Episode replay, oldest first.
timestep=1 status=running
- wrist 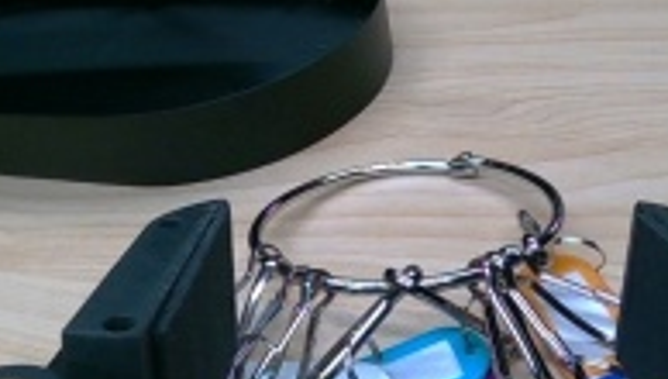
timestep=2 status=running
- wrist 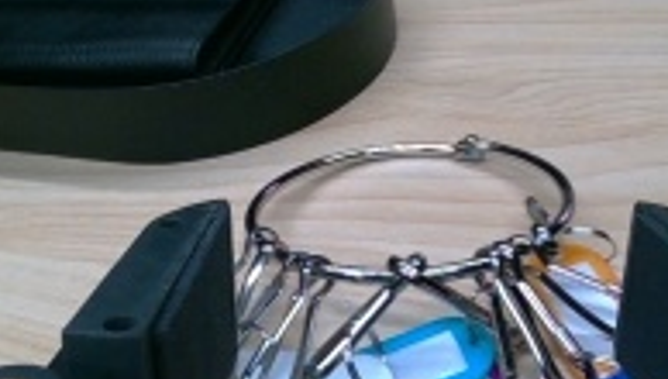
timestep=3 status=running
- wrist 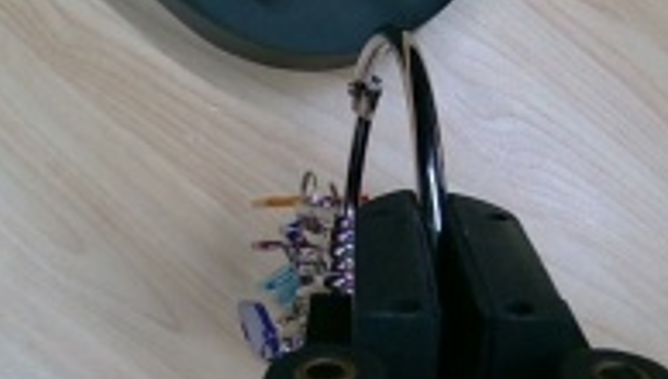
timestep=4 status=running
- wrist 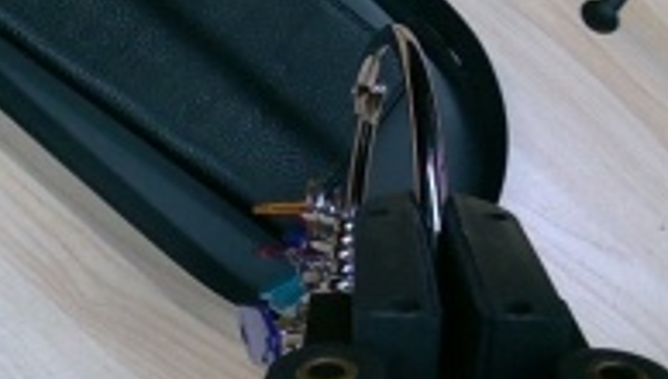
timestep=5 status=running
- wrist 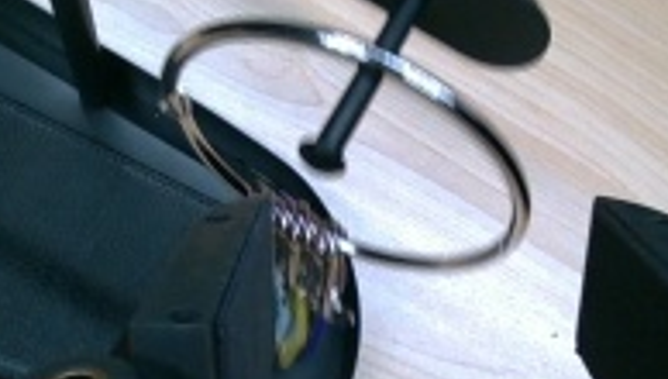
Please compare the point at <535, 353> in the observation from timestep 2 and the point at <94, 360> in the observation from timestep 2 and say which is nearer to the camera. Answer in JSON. {"value": "point at <94, 360> in the observation from timestep 2"}
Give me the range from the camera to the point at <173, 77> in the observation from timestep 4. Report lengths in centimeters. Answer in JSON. {"value_cm": 30.8}
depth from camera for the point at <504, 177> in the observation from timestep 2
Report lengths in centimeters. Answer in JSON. {"value_cm": 22.6}
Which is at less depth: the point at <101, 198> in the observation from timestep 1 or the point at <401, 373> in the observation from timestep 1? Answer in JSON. {"value": "point at <401, 373> in the observation from timestep 1"}
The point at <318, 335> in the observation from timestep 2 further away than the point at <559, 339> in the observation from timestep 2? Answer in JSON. {"value": true}
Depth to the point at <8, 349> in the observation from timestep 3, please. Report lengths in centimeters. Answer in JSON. {"value_cm": 28.9}
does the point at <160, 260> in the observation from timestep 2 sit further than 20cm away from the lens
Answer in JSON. {"value": false}
